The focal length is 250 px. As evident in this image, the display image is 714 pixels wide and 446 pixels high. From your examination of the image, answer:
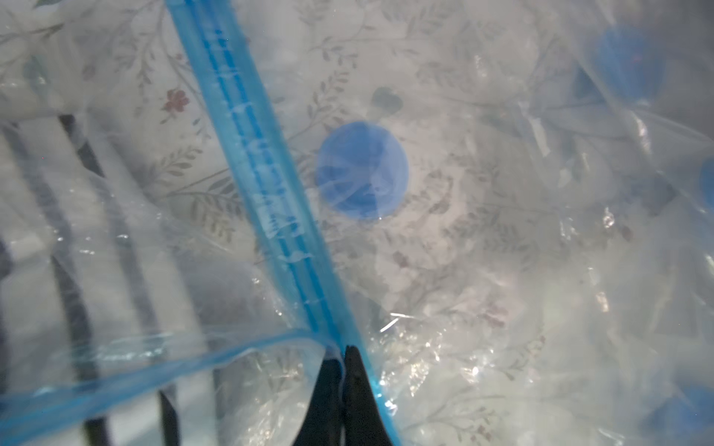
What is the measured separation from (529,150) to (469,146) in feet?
0.142

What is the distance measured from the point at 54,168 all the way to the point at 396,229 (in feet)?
0.528

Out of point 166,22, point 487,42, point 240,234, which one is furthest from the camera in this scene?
point 487,42

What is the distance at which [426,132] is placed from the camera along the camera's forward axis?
16.0cm

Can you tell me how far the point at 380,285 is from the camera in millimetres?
141

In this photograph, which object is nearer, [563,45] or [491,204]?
[491,204]

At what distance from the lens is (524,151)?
0.546 feet

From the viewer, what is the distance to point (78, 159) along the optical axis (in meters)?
0.113

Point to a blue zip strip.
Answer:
[270, 193]

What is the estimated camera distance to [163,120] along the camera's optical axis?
0.460ft

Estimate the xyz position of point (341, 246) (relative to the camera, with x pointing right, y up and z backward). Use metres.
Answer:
(-0.003, -0.014, -0.142)

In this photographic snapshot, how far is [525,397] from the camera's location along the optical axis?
0.465 ft

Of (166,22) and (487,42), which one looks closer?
(166,22)

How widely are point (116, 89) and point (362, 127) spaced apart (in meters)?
0.140

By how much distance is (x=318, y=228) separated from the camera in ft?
0.465

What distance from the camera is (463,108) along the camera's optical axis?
6.54 inches

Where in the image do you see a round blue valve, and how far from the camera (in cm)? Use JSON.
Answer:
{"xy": [360, 170], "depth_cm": 15.1}

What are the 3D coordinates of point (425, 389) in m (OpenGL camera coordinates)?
(0.043, -0.086, -0.136)

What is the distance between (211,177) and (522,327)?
19.7 centimetres
